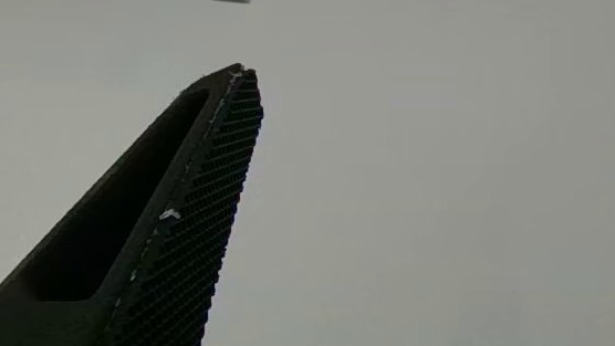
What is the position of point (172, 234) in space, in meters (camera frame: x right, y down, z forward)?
(-0.015, 0.007, 0.091)

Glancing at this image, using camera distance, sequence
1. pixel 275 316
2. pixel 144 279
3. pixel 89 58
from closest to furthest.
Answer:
pixel 144 279
pixel 275 316
pixel 89 58

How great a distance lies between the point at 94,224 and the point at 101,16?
369 millimetres

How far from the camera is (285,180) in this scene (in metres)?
0.328

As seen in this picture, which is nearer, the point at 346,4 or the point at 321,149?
the point at 321,149

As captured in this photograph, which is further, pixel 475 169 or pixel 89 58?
pixel 89 58

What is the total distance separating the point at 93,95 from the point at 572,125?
23.7 cm

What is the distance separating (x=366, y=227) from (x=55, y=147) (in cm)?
15.5

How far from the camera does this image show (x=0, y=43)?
43.0 cm

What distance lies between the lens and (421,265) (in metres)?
0.283

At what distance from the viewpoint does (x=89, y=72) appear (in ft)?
1.317

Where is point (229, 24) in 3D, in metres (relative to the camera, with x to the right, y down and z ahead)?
(-0.042, -0.084, 0.417)

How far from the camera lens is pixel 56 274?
0.291 feet

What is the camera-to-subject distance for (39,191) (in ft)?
1.132

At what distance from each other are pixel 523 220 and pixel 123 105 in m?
0.205

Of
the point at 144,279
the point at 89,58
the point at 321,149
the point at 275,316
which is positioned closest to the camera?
the point at 144,279

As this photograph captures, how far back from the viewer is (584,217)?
28.5cm

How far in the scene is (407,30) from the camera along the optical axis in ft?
1.289

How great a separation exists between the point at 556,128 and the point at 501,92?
0.120 feet

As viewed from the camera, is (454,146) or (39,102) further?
(39,102)

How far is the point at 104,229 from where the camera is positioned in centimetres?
9.5

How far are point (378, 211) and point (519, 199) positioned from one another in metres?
0.060

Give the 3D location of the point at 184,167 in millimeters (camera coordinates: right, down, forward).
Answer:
(-16, -1, 101)
